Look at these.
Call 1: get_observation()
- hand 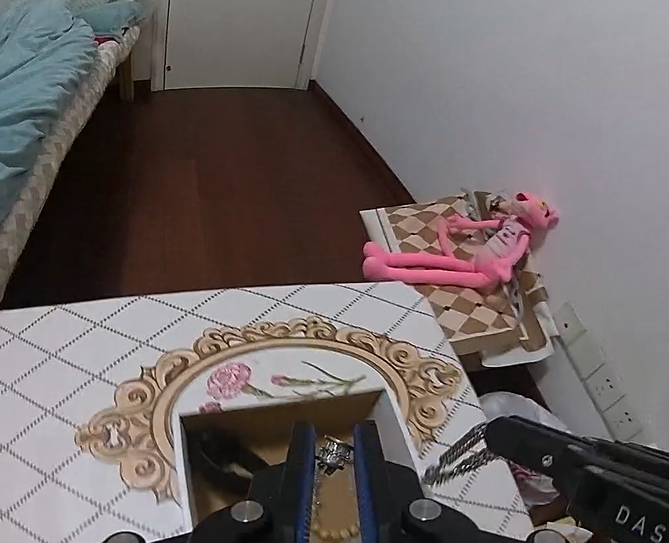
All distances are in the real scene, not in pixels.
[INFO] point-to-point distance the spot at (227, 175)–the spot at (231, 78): 1048 mm
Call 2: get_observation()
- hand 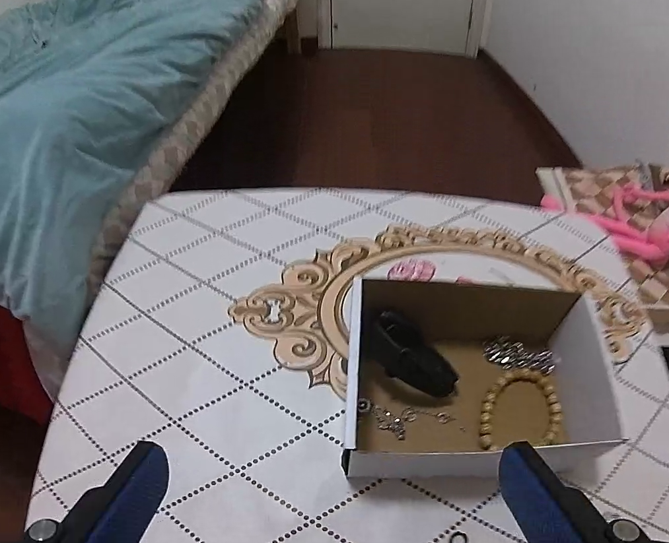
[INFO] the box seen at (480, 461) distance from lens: 203 mm
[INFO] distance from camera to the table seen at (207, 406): 282 mm
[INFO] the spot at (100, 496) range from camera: 70 mm
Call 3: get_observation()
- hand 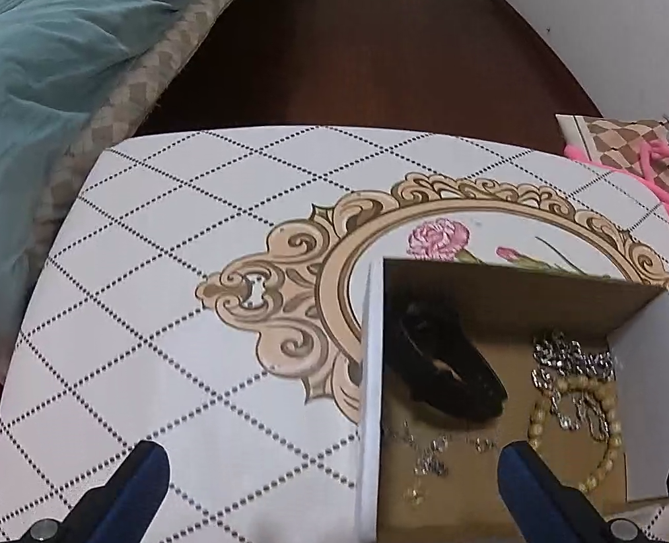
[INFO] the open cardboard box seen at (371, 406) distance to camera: 143 mm
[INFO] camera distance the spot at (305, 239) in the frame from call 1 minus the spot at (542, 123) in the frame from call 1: 431 mm
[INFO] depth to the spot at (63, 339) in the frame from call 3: 230 mm
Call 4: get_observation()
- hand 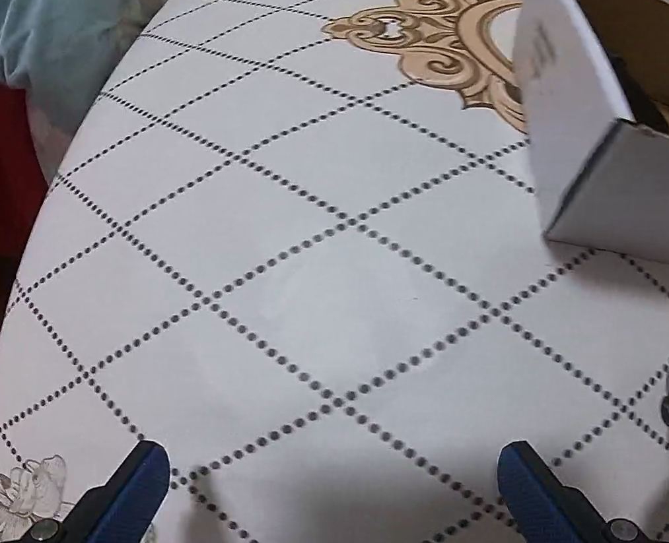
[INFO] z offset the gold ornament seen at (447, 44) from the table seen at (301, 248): 45 mm
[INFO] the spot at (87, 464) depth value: 127 mm
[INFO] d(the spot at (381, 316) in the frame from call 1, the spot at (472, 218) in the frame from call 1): 662 mm
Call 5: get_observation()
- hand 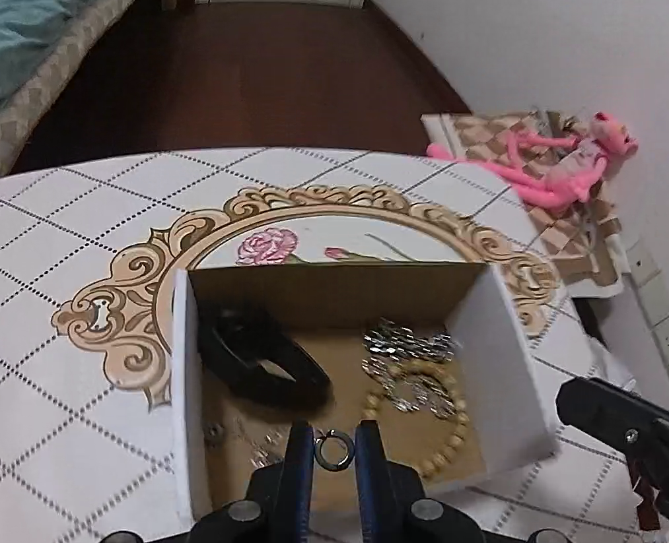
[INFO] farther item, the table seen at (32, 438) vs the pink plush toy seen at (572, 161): the pink plush toy
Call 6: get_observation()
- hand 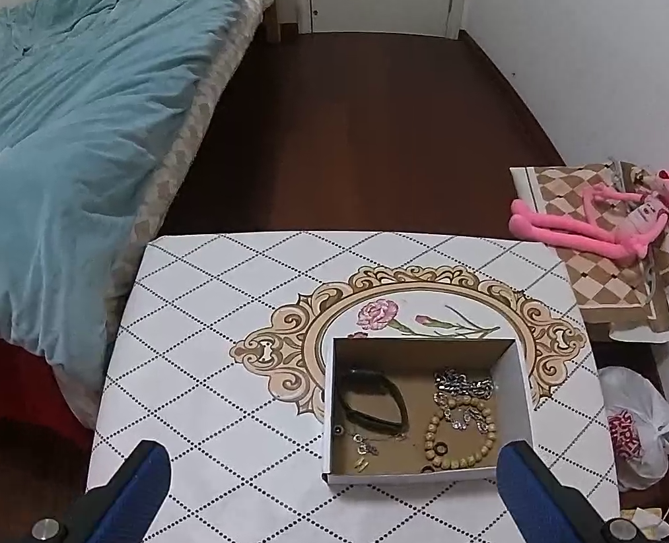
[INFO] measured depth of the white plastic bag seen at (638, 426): 592 mm
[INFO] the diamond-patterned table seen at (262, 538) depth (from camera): 302 mm
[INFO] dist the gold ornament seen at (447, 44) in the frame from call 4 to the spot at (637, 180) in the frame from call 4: 144 mm
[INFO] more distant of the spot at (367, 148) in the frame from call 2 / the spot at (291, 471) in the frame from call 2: the spot at (367, 148) in the frame from call 2
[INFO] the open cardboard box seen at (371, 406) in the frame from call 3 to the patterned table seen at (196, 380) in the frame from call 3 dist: 122 mm
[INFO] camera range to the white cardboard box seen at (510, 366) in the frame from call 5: 211 mm
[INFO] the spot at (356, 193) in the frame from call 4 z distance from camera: 160 mm
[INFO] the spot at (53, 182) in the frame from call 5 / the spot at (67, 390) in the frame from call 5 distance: 206 mm
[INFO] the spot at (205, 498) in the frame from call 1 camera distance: 286 mm
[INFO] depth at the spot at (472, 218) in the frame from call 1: 1038 mm
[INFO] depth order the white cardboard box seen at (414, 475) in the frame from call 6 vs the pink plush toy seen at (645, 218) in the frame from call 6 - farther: the pink plush toy
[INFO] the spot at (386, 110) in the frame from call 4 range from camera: 178 mm
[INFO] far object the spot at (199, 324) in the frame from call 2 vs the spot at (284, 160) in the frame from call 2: the spot at (284, 160) in the frame from call 2
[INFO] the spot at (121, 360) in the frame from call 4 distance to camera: 142 mm
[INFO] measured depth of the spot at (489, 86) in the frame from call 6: 1742 mm
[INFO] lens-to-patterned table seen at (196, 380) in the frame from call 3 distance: 219 mm
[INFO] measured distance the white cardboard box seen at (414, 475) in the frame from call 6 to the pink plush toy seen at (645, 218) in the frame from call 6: 829 mm
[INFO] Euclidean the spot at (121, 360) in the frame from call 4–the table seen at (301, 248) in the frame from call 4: 84 mm
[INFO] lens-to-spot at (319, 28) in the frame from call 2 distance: 2042 mm
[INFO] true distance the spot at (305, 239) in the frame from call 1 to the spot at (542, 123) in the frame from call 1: 789 mm
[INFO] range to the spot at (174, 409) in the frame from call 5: 149 mm
